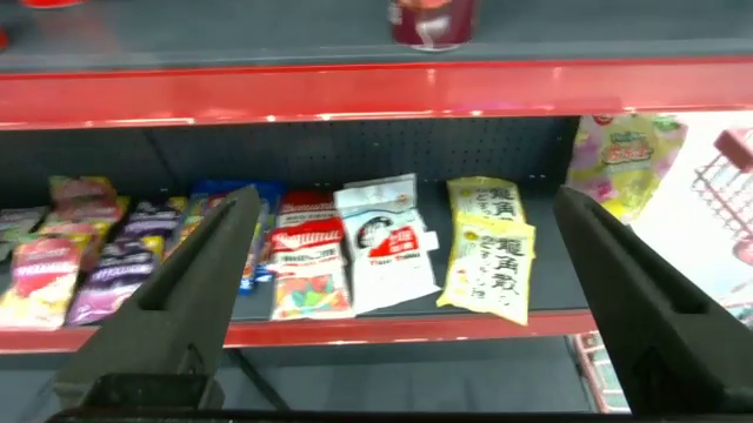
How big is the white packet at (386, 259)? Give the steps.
True size ≈ 21.0 cm
Edge pixels: (370, 186), (397, 304)
Size in pixels = √((397 − 370)² + (304 − 186)²) = 121 px
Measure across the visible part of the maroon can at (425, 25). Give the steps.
True size ≈ 6.1 cm
Edge pixels: (392, 25), (474, 25)
Size in pixels = 474 − 392 = 82 px
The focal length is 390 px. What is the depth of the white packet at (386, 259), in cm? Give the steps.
Distance from the camera = focal length × true size ÷ size in pixels = 390 × 21.0 ÷ 121 = 67.7 cm
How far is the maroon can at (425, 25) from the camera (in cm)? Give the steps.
Distance from the camera = focal length × true size ÷ size in pixels = 390 × 6.1 ÷ 82 = 29.0 cm
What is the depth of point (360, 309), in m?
0.600
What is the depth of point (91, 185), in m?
0.767
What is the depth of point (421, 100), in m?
0.296
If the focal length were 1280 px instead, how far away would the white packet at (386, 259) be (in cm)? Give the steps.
Distance from the camera = focal length × true size ÷ size in pixels = 1280 × 21.0 ÷ 121 = 222.1 cm
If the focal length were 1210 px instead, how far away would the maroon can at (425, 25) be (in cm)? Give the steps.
Distance from the camera = focal length × true size ÷ size in pixels = 1210 × 6.1 ÷ 82 = 90.0 cm
